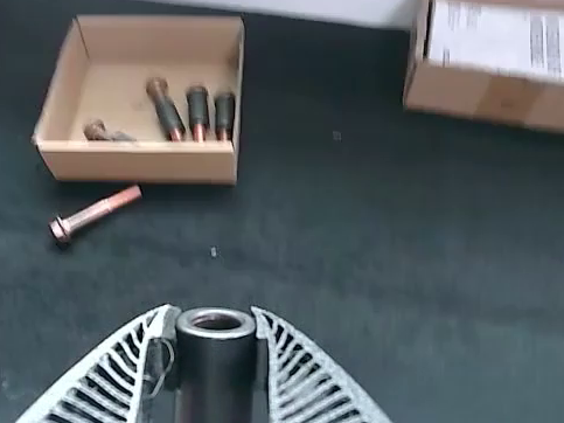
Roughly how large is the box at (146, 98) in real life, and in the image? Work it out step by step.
Real span ~ 16.6 cm
Endpoints: (45, 97), (239, 100)
Apparent span = sqrt((239 - 45)**2 + (100 - 97)**2) = 194 px
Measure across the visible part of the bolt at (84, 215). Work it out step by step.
Real span ~ 8.0 cm
Endpoints: (52, 235), (135, 185)
Apparent span = sqrt((135 - 52)**2 + (235 - 185)**2) = 97 px
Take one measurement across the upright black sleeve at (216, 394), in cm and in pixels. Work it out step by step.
Real span ~ 1.8 cm
Endpoints: (179, 393), (253, 395)
Apparent span = sqrt((253 - 179)**2 + (395 - 393)**2) = 74 px
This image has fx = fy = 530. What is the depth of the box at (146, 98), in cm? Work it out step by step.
Depth = focal length * real span / apparent span = 530 * 16.6 / 194 = 45.4 cm
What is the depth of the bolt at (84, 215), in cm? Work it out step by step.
Depth = focal length * real span / apparent span = 530 * 8.0 / 97 = 43.7 cm
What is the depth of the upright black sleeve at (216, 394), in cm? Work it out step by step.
Depth = focal length * real span / apparent span = 530 * 1.8 / 74 = 12.9 cm
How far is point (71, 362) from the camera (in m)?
0.362
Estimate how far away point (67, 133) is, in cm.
47.0
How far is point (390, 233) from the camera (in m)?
0.408
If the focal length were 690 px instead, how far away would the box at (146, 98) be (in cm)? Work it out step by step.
Depth = focal length * real span / apparent span = 690 * 16.6 / 194 = 59.0 cm
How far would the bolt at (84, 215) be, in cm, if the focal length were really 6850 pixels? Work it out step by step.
Depth = focal length * real span / apparent span = 6850 * 8.0 / 97 = 564.9 cm
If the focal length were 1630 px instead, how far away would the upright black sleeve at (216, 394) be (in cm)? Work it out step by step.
Depth = focal length * real span / apparent span = 1630 * 1.8 / 74 = 39.6 cm
